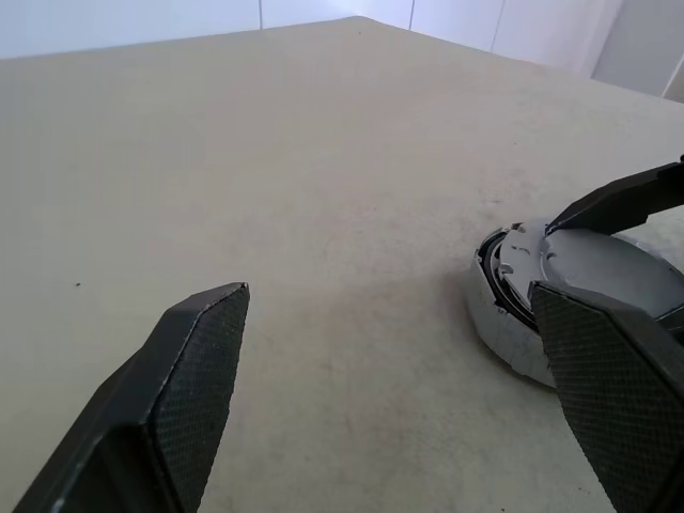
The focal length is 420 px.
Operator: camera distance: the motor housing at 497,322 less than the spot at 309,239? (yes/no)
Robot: yes
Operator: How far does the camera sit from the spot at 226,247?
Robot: Roughly 9.2 in.
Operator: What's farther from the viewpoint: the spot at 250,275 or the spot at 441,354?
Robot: The spot at 250,275 is further.
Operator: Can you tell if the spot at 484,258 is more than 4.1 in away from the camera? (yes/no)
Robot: yes
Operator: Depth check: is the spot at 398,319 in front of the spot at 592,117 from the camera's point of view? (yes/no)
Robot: yes
